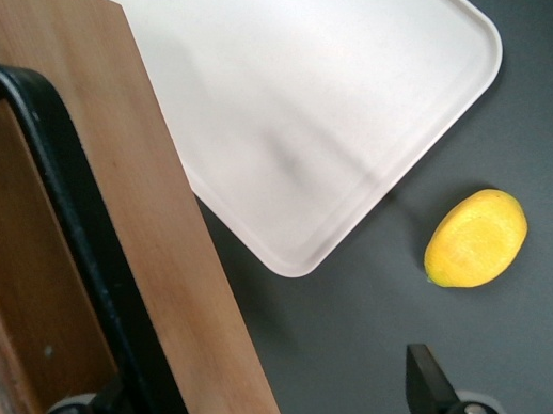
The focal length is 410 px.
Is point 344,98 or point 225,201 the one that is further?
point 225,201

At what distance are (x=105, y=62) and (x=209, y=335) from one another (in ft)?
0.425

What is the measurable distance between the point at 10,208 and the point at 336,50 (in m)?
0.270

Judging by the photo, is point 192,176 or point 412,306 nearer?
point 412,306

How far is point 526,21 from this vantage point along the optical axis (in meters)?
0.281

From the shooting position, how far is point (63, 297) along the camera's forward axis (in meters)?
0.147

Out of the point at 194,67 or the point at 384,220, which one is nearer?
the point at 384,220

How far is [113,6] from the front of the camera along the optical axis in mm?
211

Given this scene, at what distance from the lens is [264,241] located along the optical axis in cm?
39.1

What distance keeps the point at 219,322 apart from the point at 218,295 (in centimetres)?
1.4

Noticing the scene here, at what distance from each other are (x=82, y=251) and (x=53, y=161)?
2.4 cm

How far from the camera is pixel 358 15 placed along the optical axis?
32.4 centimetres

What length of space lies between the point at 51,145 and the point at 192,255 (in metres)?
0.092

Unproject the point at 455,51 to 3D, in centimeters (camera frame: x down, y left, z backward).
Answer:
(-11.7, -13.5, -30.1)

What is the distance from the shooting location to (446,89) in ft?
1.008

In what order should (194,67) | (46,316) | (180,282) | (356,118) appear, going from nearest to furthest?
1. (46,316)
2. (180,282)
3. (356,118)
4. (194,67)

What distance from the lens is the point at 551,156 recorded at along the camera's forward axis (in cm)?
28.9

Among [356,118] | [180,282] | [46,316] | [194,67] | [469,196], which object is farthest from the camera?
[194,67]

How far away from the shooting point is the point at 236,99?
0.378m

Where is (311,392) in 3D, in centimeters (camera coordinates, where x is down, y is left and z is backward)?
(18.5, -3.5, -40.6)

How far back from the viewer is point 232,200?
39.7 centimetres

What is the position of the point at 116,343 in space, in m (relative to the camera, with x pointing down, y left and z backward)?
(0.036, 0.042, -0.110)
